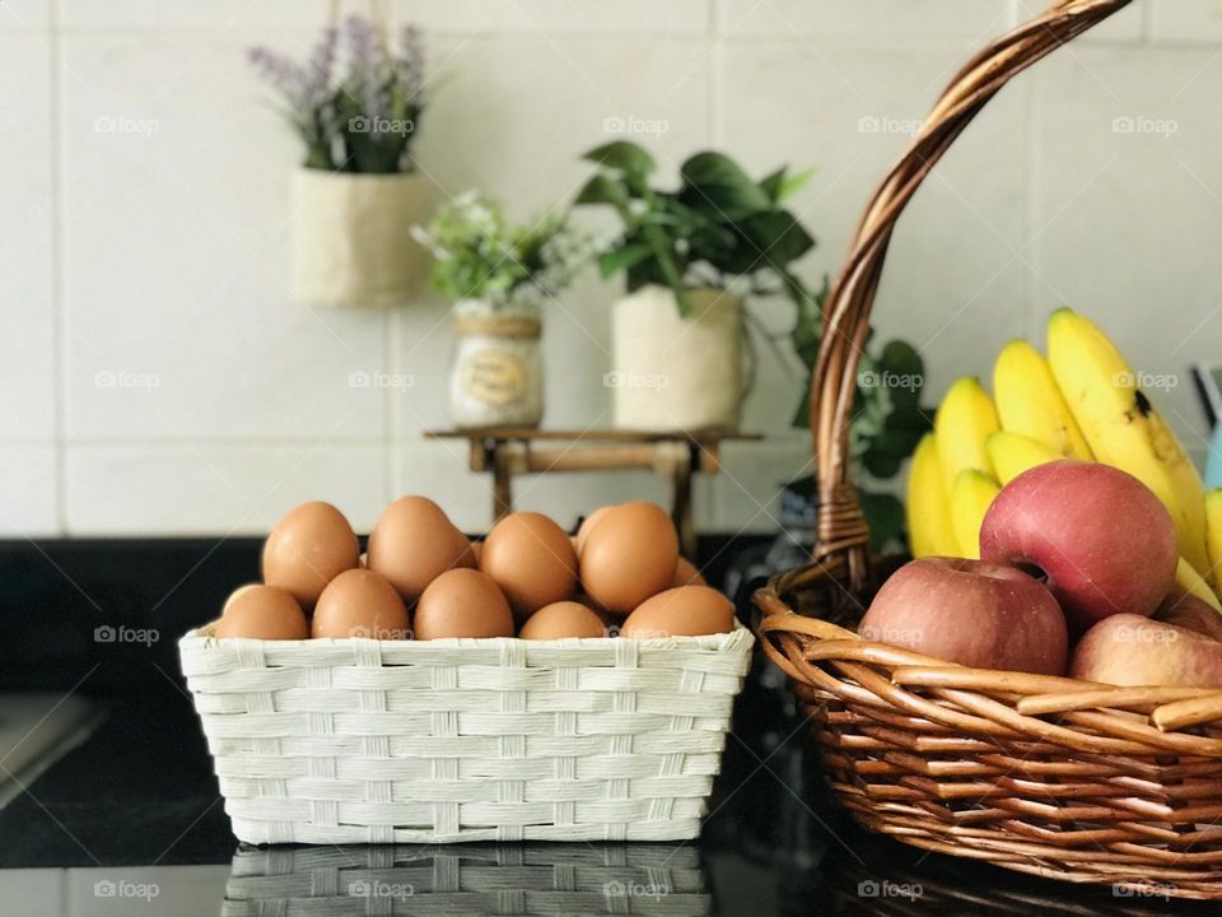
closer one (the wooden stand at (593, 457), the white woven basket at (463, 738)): The white woven basket.
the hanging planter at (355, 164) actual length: 0.17 m.
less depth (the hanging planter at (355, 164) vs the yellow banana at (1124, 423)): The yellow banana.
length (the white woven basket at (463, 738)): 0.21 m.
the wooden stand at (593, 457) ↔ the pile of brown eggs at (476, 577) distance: 0.27 m.
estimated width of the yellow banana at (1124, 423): 0.04 m.
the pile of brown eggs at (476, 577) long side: 0.22 m.
